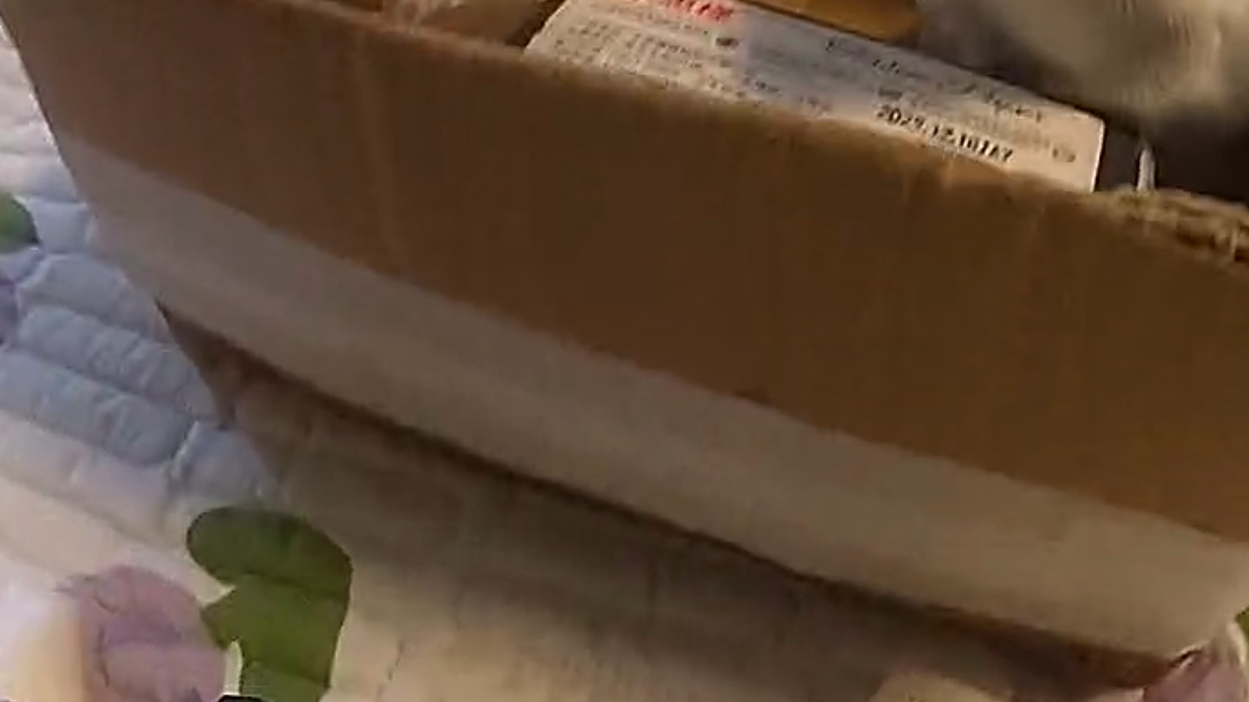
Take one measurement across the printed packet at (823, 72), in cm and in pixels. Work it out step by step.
Real size ≈ 10.0 cm
Endpoints: (560, 8), (1107, 142)
Size in the image = √((1107 - 560)² + (142 - 8)²) = 563 px
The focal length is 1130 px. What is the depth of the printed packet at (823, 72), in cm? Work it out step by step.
Distance from the camera = focal length · real size / size in the image = 1130 · 10.0 / 563 = 20.1 cm
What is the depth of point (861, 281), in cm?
12.0
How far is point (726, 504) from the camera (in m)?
0.167
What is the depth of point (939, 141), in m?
0.181
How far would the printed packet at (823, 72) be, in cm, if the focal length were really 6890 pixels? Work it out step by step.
Distance from the camera = focal length · real size / size in the image = 6890 · 10.0 / 563 = 122.4 cm
